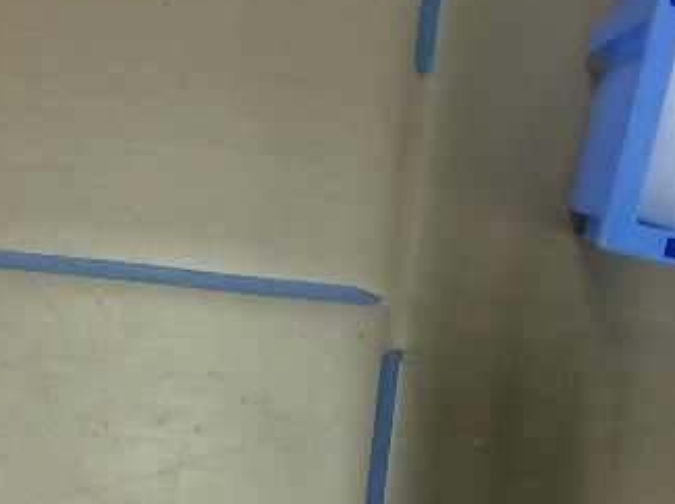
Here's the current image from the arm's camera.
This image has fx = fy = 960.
> Range to pixel 109,395, in m? Answer in a sentence.
Seen from the camera, pixel 109,395 lies at a depth of 0.525m.
> From this vantage point, how far off is pixel 40,158, in m? Answer in a sentence.
From the viewpoint of this photo, pixel 40,158 is 0.516m away.
> How far from the camera would you say pixel 11,407 is, in m? Answer in a sentence.
Pixel 11,407 appears at a camera distance of 0.529m.
> How far is pixel 345,415 from me, looking through this camera, in m? Answer in a sentence.
The camera depth at pixel 345,415 is 0.519m.
> Say the depth of pixel 287,301. (Unit: m) Answer in a sentence.
The estimated depth of pixel 287,301 from the camera is 0.516m.
> What is the Euclidean distance between pixel 345,415 and pixel 148,330, in m? Answer in a sentence.
distance from pixel 345,415 to pixel 148,330 is roughly 0.116m
